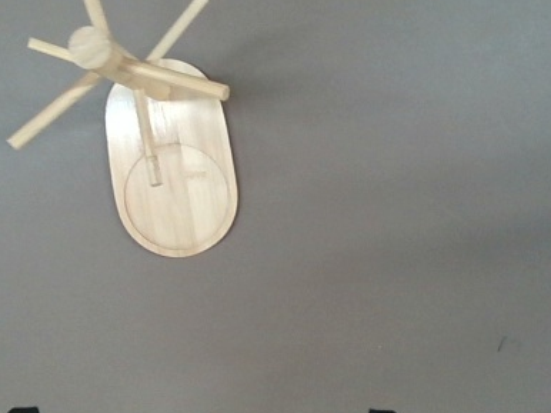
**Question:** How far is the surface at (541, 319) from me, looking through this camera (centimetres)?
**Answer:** Approximately 67.2 centimeters.

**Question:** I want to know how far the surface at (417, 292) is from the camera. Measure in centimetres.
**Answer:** Approximately 65.8 centimeters.

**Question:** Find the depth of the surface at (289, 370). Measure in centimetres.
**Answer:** Approximately 66.0 centimeters.

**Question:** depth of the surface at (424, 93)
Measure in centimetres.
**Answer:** Approximately 63.2 centimeters.

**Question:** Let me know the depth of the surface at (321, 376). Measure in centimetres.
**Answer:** Approximately 66.3 centimeters.

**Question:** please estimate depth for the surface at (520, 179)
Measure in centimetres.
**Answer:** Approximately 65.0 centimeters.

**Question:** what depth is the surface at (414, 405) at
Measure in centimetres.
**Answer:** Approximately 67.5 centimeters.

